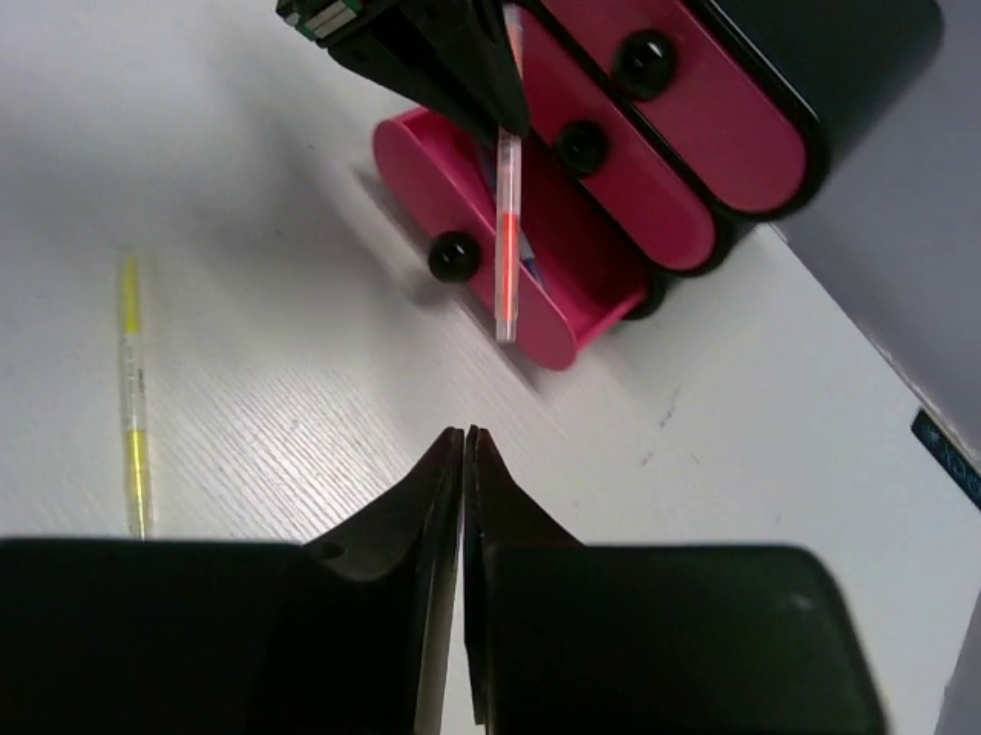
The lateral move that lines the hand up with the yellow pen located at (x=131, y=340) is 0.171 m left.
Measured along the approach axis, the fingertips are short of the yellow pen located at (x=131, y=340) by 0.115 m.
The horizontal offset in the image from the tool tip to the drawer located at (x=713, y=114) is 0.109 m right.
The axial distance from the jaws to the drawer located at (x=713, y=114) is 0.190 m.
